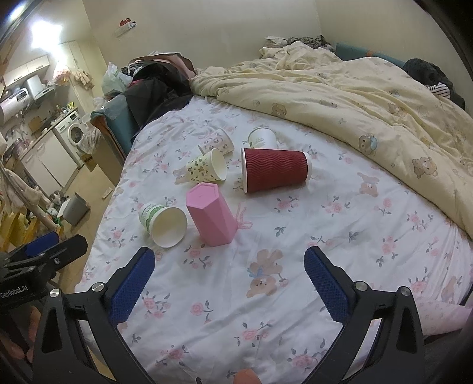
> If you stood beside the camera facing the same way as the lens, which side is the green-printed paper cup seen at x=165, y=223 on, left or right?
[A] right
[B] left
B
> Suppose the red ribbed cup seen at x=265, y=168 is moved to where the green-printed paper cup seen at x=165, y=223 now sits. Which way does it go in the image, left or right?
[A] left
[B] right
A
